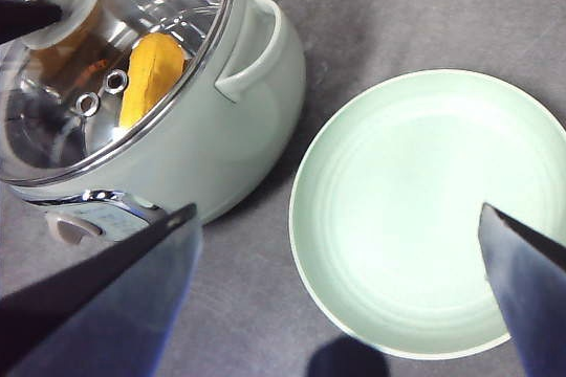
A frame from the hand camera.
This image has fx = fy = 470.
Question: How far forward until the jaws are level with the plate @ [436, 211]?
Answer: About 17.6 cm

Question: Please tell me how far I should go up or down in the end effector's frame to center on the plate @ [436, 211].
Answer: Down: 10.7 cm

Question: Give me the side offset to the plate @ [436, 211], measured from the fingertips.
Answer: Right: 6.9 cm

